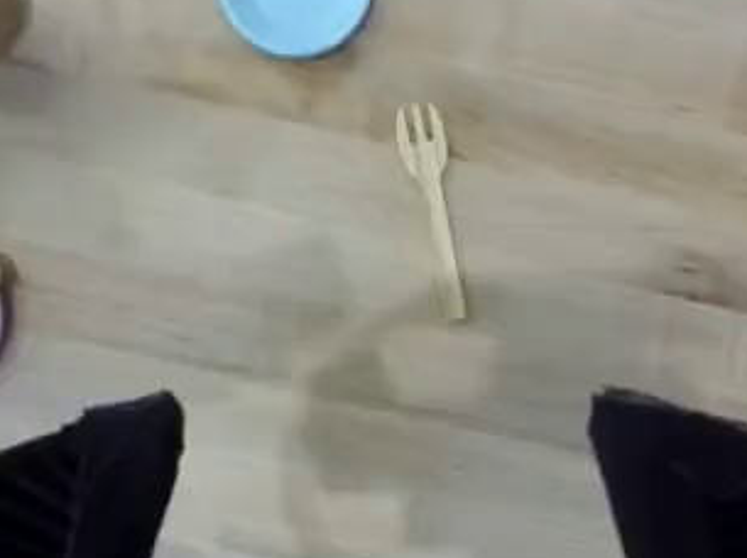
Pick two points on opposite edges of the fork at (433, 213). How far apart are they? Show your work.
Physical span ≈ 11.1 cm
Opposite edges: (416, 107), (451, 319)
Span in the image = √((451 − 416)² + (319 − 107)²) = 215 px
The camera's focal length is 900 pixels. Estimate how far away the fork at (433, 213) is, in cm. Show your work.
Distance = focal length × physical span ÷ span in the image = 900 × 11.1 ÷ 215 = 46.5 cm
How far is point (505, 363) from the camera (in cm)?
46.9
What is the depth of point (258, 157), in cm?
46.5
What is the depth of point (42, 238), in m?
0.46
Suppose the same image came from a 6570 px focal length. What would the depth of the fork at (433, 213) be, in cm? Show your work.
Distance = focal length × physical span ÷ span in the image = 6570 × 11.1 ÷ 215 = 339.2 cm
